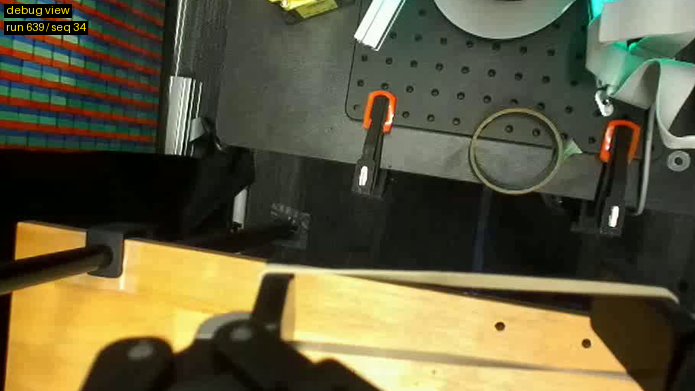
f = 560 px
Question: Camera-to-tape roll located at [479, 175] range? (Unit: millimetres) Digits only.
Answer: 551

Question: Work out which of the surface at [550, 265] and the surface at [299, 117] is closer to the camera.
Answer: surface at [299, 117]

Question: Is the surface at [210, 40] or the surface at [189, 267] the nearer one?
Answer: surface at [189, 267]

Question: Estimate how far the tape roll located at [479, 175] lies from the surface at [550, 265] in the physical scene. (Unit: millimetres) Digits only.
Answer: 983

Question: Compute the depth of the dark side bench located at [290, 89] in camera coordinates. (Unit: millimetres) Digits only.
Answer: 609

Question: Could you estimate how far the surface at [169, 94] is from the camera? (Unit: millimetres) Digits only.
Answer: 1584

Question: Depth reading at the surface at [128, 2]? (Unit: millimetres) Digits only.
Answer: 1326

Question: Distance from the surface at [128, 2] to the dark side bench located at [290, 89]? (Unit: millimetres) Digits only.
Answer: 915

